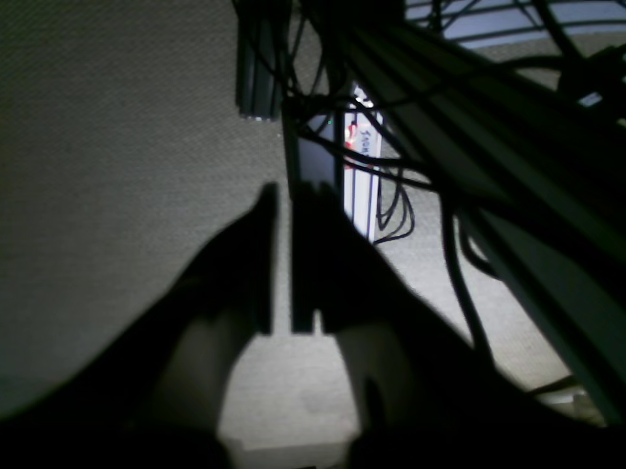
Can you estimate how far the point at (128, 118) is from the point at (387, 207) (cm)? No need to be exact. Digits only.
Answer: 51
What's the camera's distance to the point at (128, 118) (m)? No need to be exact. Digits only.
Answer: 0.60
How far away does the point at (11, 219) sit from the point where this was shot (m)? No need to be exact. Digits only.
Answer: 0.69
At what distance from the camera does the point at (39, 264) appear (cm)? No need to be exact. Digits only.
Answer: 76
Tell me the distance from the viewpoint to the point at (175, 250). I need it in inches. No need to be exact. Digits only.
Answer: 30
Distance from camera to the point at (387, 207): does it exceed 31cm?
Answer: Yes
